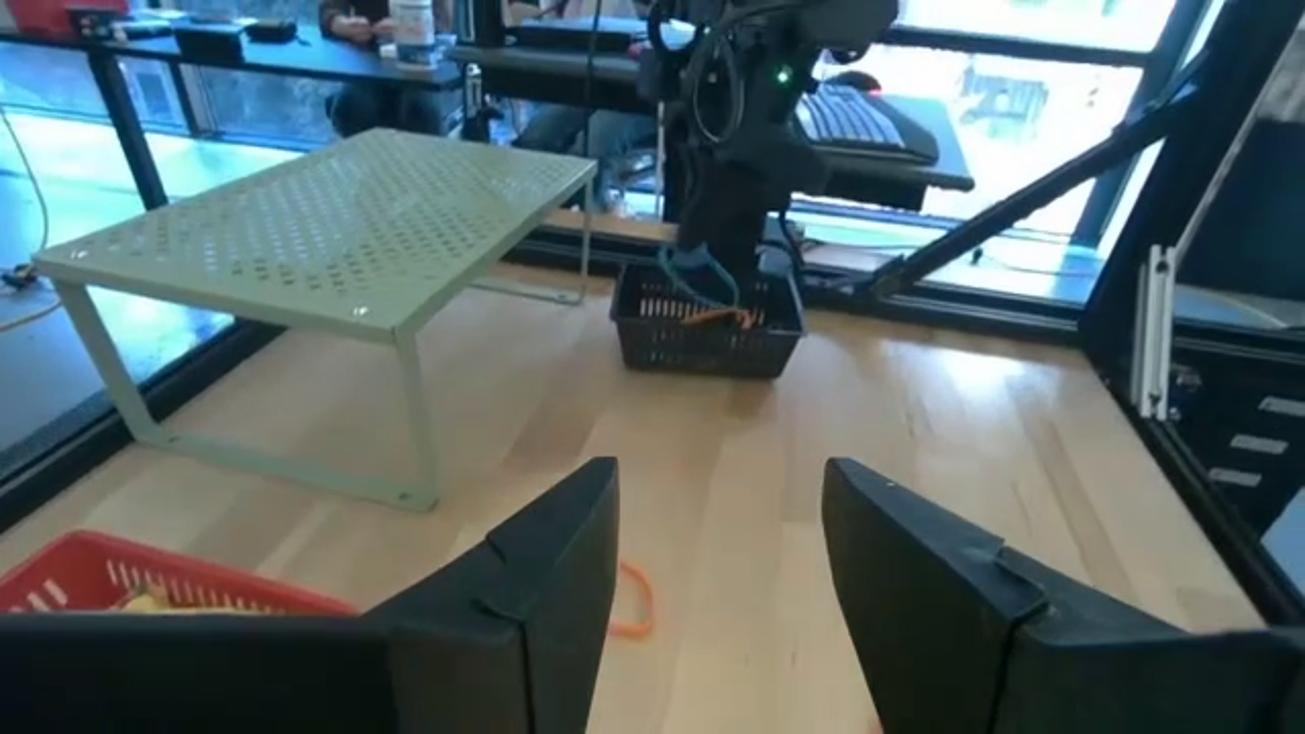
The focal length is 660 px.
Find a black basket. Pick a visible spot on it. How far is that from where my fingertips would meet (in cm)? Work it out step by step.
Where the fingertips would meet: at (719, 488), depth ~ 11.0 cm
Black basket: at (714, 347), depth ~ 52.8 cm
Forward = object depth - fingertip depth = 52.8 - 11.0 = 41.8 cm
Right of the fingertips ~ 3.5 cm
Down from the fingertips ~ -4.0 cm
Total distance = sqrt(forward**2 + right**2 + down**2) = sqrt(41.8**2 + 3.5**2 + (-4.0)**2) = 42.1 cm
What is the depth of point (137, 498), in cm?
39.4
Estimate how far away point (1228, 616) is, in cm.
38.1
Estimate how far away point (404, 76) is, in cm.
176.9
